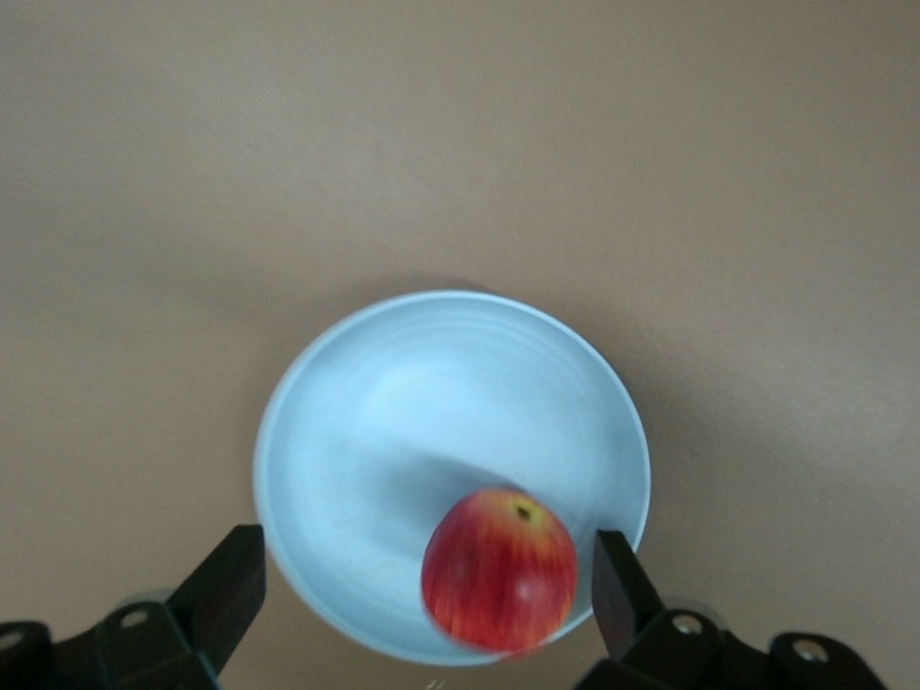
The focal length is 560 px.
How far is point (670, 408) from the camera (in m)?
0.30
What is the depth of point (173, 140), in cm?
28.5
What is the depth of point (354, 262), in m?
0.29
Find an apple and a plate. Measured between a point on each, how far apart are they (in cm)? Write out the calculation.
Apple: at (500, 569), depth ≈ 24.7 cm
Plate: at (388, 419), depth ≈ 29.5 cm
Gap across the image ≈ 8.3 cm
Depth gap = 29.5 - 24.7 = 4.8 cm
Total distance = √(gap across the image² + depth gap²) = √(8.3² + 4.8²) = 9.6 cm
